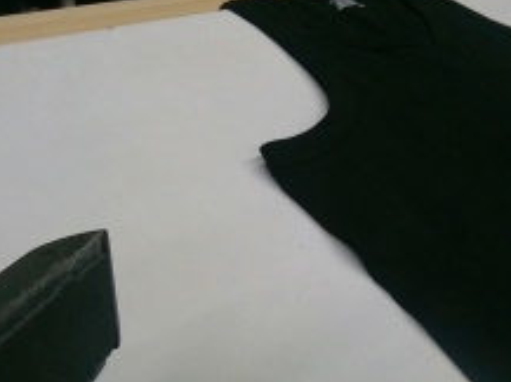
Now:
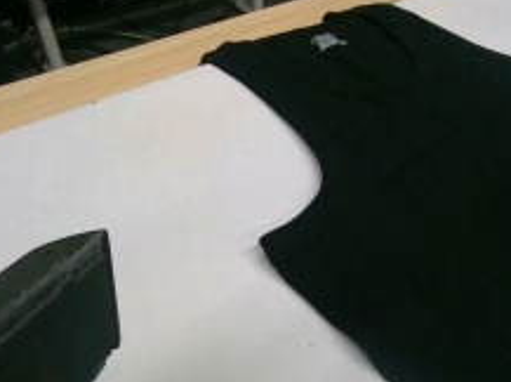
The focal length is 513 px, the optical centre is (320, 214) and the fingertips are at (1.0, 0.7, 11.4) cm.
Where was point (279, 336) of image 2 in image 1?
[270, 235]
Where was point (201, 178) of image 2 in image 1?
[208, 96]
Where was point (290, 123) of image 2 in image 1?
[301, 63]
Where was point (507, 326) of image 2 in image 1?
[506, 248]
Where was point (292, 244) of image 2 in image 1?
[292, 157]
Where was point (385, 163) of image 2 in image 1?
[392, 102]
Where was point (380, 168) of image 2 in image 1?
[387, 106]
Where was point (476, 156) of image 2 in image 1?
[485, 107]
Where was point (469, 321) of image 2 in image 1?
[467, 240]
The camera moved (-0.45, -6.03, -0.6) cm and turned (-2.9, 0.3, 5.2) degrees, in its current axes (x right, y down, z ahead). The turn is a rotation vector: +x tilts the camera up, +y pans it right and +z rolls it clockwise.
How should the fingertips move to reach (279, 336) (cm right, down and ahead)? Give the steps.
In image 1: (270, 235)
Lens distortion: small
Corrected for the turn = (270, 235) rotated by (2.9, -0.3, -5.2) degrees = (268, 214)
Disparity in y = 214 - 336 = -122 px
Pixels from centre = 214 - 214 = 0 px
Depth = (focal length * move down - pixels from centre * move ahead) / disparity = (513 * (-6.03) - 0 * (-0.6)) / (-122) = (-3093.39 - 0) / (-122) = -3093.39 / (-122) = 25.4 cm
Right of the camera = (x - centre x) * depth / focal length = (279 - 320) * 25.4 / 513 = -2.0 cm
Down from the camera = (y - centre y) * depth / focal length = (336 - 214) * 25.4 / 513 = 6.0 cm
Offset = (right, down, depth) - fingertips = (-2.0, 6.0, 25.4) - (1.0, 0.7, 11.4) = (-3.0, 5.3, 14.0) cm
If I closed now, would that point be between the fingertips? no
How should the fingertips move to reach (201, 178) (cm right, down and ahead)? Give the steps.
In image 1: (208, 96)
Lens distortion: small
Corrected for the turn = (208, 96) rotated by (2.9, -0.3, -5.2) degrees = (192, 79)
Disparity in y = 79 - 178 = -99 px
Pixels from centre = 79 - 214 = -135 px
Depth = (focal length * move down - pixels from centre * move ahead) / disparity = (513 * (-6.03) - (-135) * (-0.6)) / (-99) = (-3093.39 - 81) / (-99) = -3174.39 / (-99) = 32.1 cm
Right of the camera = (x - centre x) * depth / focal length = (201 - 320) * 32.1 / 513 = -7.4 cm
Down from the camera = (y - centre y) * depth / focal length = (178 - 214) * 32.1 / 513 = -2.3 cm
Offset = (right, down, depth) - fingertips = (-7.4, -2.3, 32.1) - (1.0, 0.7, 11.4) = (-8.4, -3.0, 20.7) cm
If I closed now, would that point be between the fingertips? no
